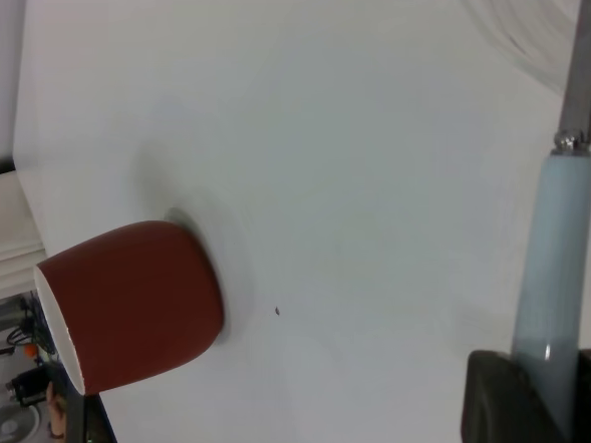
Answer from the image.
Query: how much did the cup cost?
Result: can't tell from the photo
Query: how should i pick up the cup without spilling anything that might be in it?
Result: grip its sides and keep it upright
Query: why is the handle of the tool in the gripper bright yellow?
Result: it isn't, it's a pale blue-grey
Query: Let me know the depth of the point at <526, 33>. (in centimeters)
Result: 14.9 centimetres
Query: Estimate how far from the lens the spot at <211, 271> is. (in centimeters)
Result: 35.8 centimetres
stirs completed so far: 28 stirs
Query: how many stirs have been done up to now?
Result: 28 stirs
